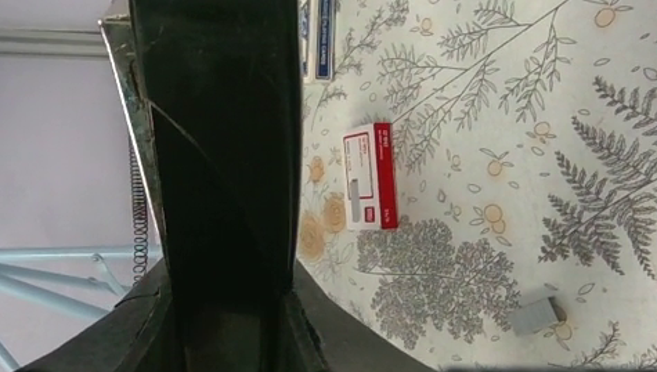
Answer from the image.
The distance from the camera to the spot at pixel (374, 293) is 0.419 m.
Along the camera's viewing axis, the spot at pixel (14, 71) is 0.776 m out.
Measured from the camera, the spot at pixel (390, 300) is 0.405 m away.
From the lens, the spot at pixel (540, 313) is about 0.313 m away.
